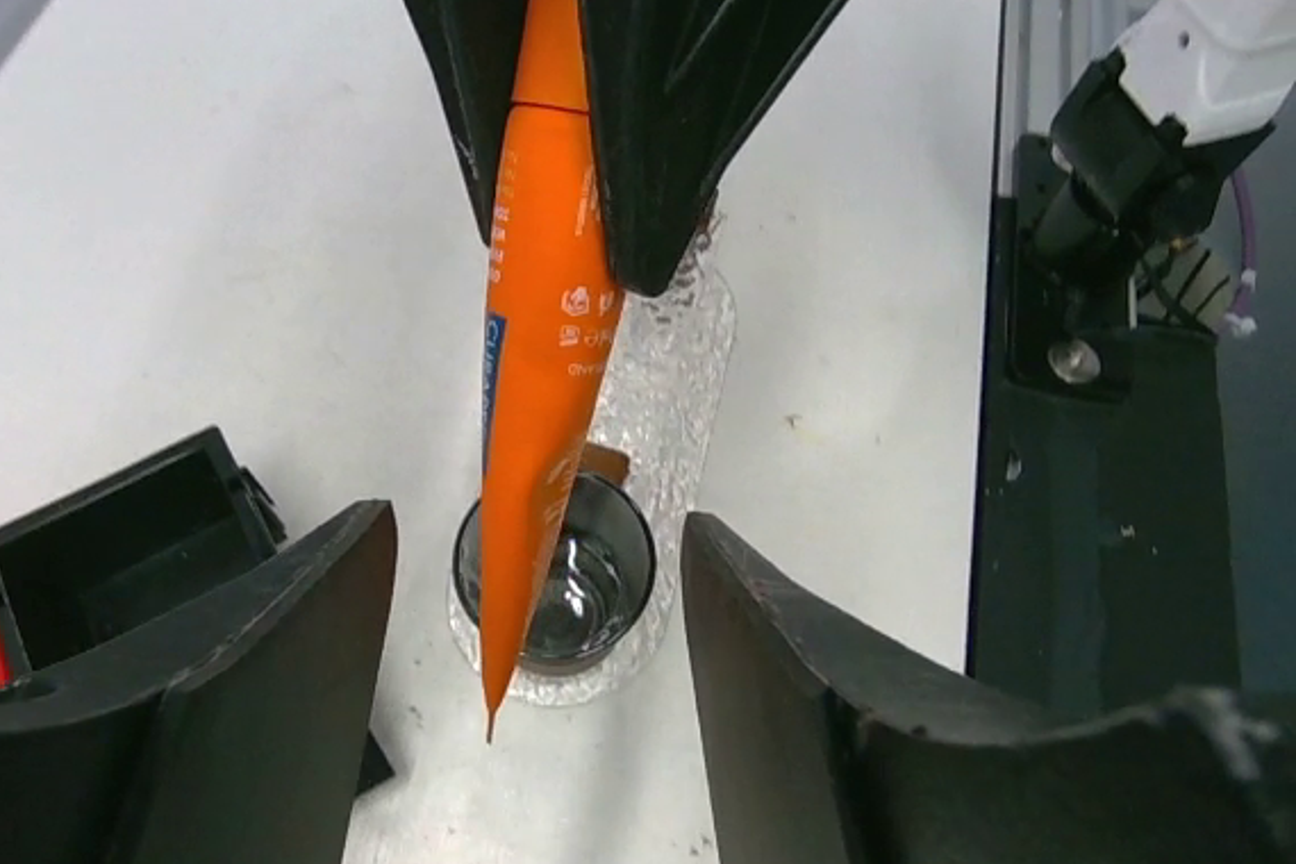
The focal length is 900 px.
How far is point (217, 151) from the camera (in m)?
0.603
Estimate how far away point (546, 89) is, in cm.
15.9
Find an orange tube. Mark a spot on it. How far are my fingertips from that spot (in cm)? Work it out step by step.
Where the fingertips would meet: at (533, 529), depth ≈ 14.9 cm
Orange tube: at (555, 301), depth ≈ 16.6 cm
Ahead = object depth − fingertip depth = 16.6 − 14.9 = 1.7 cm
Right of the fingertips ≈ 0.4 cm
Down from the fingertips ≈ -4.0 cm
Distance = √(ahead² + right² + down²) = √(1.7² + 0.4² + (-4.0)²) = 4.4 cm
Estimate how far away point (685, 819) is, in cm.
42.5
